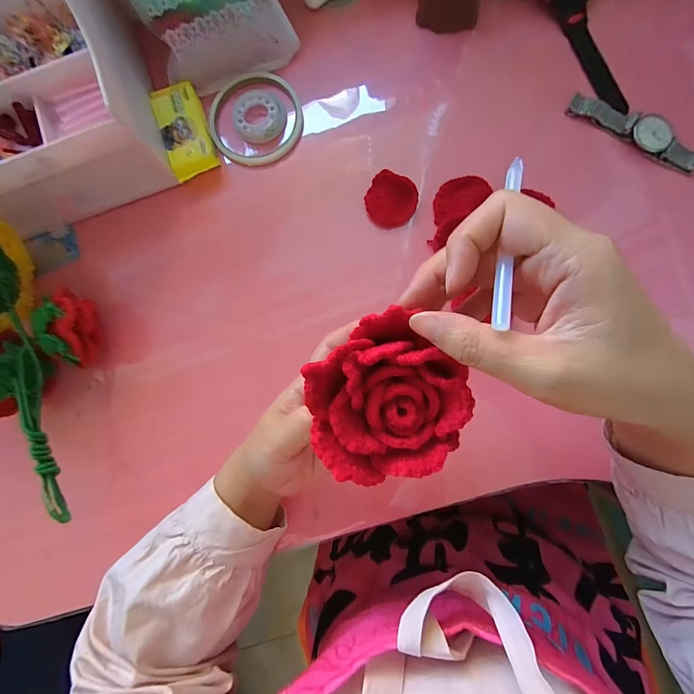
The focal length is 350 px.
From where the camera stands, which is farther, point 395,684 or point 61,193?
point 61,193

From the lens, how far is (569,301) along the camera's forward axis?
0.144 m

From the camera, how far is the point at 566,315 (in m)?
0.146

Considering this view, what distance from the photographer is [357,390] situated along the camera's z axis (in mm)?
175

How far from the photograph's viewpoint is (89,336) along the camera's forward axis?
11.77 inches

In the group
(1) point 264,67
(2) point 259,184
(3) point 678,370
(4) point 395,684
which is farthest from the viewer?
(2) point 259,184

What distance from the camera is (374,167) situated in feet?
2.774

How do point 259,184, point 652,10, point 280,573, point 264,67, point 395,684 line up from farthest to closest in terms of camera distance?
point 280,573 > point 259,184 > point 652,10 > point 264,67 > point 395,684

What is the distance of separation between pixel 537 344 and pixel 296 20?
0.395 metres

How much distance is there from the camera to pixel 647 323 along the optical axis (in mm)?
138

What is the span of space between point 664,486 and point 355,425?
18.2 centimetres

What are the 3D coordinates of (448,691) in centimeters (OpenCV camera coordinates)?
(5.7, 19.5, 20.0)

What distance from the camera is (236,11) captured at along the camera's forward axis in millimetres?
297

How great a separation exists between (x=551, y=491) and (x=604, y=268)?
43.5cm

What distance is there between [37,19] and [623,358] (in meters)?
0.452

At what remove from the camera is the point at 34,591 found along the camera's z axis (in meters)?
0.352

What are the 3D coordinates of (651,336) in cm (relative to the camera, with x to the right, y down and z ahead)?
(11.9, -0.4, 13.9)

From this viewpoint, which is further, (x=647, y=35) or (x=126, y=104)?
(x=647, y=35)

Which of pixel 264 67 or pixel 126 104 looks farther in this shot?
pixel 264 67

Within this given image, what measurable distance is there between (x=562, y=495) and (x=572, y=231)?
449 millimetres

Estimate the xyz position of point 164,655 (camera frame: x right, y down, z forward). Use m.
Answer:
(-0.127, 0.214, 0.245)

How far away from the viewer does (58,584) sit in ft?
1.174

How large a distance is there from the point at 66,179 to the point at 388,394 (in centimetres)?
31.7
